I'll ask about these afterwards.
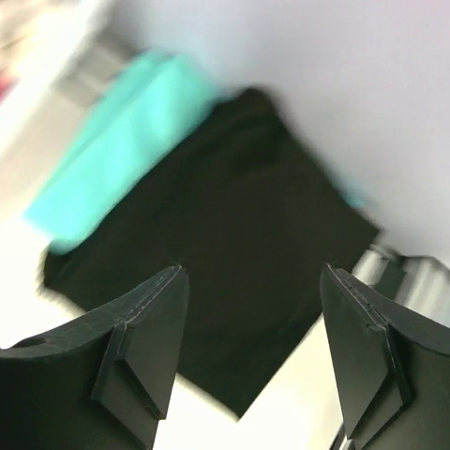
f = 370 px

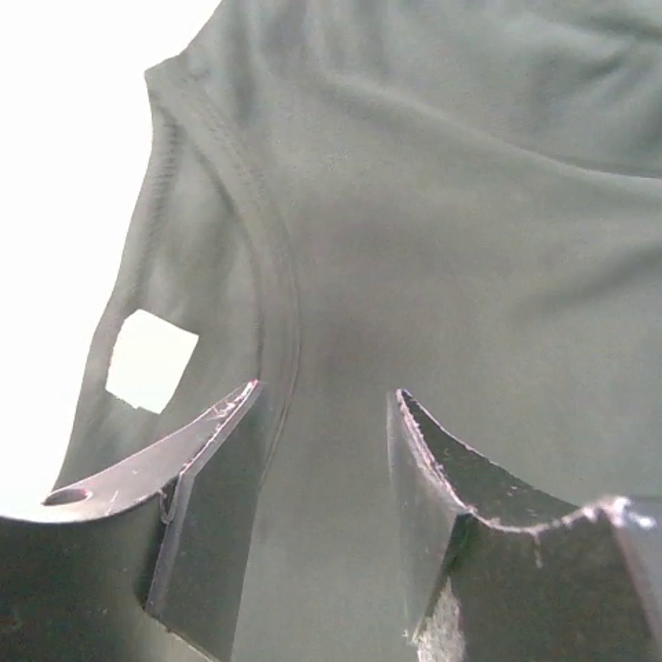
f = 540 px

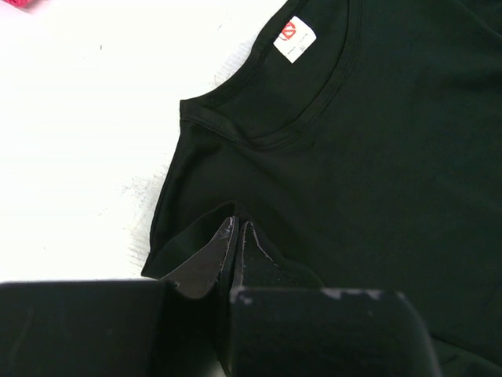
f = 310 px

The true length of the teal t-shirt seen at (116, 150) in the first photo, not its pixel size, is 19.0 cm.
